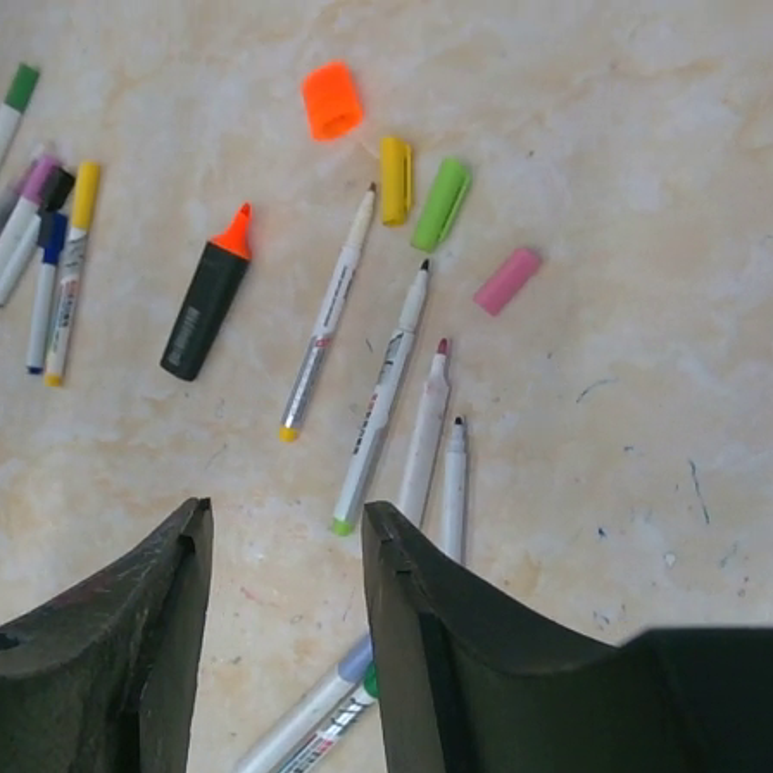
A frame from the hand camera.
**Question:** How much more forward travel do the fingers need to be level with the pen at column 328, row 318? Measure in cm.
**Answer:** 16.9 cm along the approach axis.

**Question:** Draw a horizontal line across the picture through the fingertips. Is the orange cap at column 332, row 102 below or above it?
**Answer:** The orange cap at column 332, row 102 appears above the fingertips in the picture.

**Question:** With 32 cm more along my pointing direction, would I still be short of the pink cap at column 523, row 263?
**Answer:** no

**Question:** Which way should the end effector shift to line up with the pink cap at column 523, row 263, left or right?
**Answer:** The pink cap at column 523, row 263? right.

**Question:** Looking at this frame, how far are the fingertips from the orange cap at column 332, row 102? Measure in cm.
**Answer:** I estimate 25.8 cm.

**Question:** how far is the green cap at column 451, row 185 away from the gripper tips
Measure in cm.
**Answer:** The gap is 21.2 cm.

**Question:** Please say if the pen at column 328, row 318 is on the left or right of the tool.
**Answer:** Right, that's it.

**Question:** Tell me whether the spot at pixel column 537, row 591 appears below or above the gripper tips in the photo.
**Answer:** In the photo, the spot at pixel column 537, row 591 is below the gripper tips.

